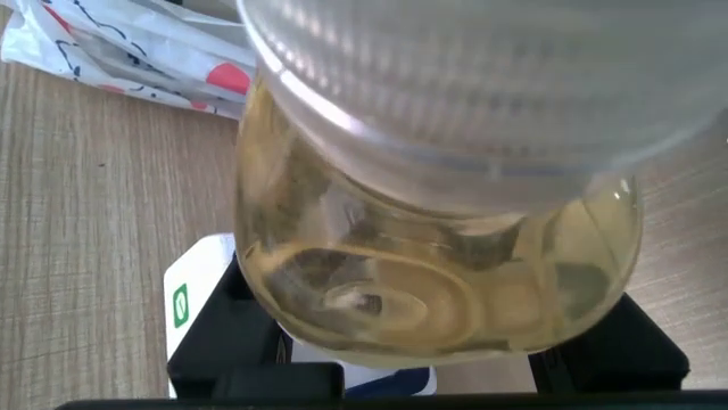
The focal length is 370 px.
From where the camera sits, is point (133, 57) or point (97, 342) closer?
point (97, 342)

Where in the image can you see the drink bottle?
[444, 228]

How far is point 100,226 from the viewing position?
18.0 centimetres

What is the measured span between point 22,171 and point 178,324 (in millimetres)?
105

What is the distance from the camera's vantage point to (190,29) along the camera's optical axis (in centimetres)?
20.7

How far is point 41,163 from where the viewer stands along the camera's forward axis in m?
0.176

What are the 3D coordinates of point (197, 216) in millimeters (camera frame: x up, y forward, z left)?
(-8, 213, 95)

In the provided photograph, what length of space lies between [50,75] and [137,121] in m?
0.045

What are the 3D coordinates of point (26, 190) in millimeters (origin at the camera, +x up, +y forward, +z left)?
(6, 167, 152)

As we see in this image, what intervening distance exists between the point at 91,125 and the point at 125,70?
0.130 ft

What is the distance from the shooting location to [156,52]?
8.34 inches

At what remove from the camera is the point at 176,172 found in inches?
8.60

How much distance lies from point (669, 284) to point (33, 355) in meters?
0.375

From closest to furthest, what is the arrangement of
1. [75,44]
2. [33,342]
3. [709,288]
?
[33,342]
[75,44]
[709,288]

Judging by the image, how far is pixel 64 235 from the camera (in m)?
0.168

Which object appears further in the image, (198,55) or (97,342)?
(198,55)

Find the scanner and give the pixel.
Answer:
[188,308]

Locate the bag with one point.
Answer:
(137, 57)

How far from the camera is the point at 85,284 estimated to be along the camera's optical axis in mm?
165

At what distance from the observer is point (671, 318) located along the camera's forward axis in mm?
272
